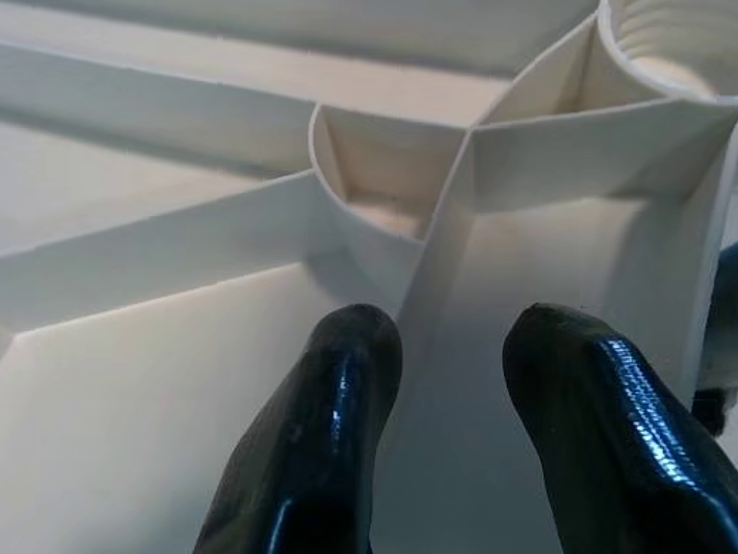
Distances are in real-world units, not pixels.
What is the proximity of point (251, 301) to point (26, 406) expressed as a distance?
0.058 metres

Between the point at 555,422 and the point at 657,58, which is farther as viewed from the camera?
the point at 657,58

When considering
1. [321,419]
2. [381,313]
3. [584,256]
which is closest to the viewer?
[321,419]

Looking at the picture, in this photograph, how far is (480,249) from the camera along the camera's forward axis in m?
0.136

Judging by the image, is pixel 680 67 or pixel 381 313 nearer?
pixel 381 313

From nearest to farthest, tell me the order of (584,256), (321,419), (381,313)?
(321,419) → (381,313) → (584,256)

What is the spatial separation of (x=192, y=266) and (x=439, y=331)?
3.14 inches

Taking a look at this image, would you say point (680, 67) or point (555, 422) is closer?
point (555, 422)

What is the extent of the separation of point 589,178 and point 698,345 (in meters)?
0.049

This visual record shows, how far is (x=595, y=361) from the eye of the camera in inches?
2.73

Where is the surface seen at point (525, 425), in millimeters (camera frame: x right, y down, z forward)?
(25, 23, 89)

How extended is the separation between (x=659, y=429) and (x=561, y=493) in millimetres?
22

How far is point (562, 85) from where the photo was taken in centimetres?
13.8

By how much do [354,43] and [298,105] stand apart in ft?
0.090

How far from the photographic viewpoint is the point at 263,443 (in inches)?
2.59

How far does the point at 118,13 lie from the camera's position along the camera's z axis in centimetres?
18.7

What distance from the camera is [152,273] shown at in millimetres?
153

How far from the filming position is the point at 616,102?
0.127 metres

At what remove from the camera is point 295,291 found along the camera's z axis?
147mm

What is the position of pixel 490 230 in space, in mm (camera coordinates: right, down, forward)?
(29, -11, 138)

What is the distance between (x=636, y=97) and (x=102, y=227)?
0.127 metres

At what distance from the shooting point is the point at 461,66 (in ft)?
0.527

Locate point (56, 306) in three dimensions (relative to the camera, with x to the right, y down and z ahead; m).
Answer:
(-0.080, 0.008, 0.154)
